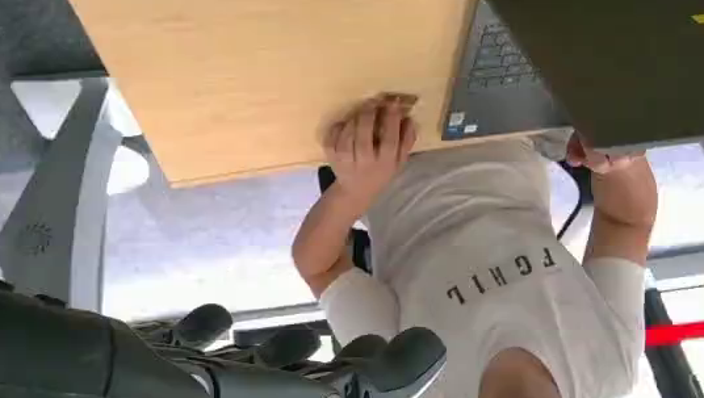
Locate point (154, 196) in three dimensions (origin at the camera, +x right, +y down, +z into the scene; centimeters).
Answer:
(-75.4, -1.0, 209.4)

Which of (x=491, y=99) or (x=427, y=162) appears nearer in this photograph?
(x=491, y=99)

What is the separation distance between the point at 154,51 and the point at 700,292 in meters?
3.810

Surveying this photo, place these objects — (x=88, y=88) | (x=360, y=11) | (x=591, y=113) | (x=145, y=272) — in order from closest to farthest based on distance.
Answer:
(x=591, y=113) < (x=360, y=11) < (x=88, y=88) < (x=145, y=272)

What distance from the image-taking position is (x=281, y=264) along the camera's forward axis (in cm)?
281.8

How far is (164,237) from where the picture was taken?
2395 mm

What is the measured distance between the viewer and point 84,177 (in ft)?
4.552

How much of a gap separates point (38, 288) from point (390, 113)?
980mm

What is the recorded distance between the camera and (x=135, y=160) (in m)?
1.785

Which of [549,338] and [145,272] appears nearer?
[549,338]

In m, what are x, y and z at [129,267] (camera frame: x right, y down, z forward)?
(-1.062, 0.325, 2.601)

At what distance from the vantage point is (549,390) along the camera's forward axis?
0.774 m

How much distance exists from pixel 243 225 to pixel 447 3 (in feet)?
6.392

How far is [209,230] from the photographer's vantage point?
7.847ft

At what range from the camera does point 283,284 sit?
3058 mm

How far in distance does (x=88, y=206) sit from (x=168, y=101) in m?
0.926

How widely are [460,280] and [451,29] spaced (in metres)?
0.412

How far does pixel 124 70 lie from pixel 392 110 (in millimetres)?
306

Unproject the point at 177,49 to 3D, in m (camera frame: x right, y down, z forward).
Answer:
(-0.175, -0.150, 0.556)

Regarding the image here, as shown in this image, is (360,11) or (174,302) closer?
(360,11)

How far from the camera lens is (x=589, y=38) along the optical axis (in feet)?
1.552

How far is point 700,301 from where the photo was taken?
353.8 centimetres

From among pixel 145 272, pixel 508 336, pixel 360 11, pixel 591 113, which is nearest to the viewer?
pixel 591 113
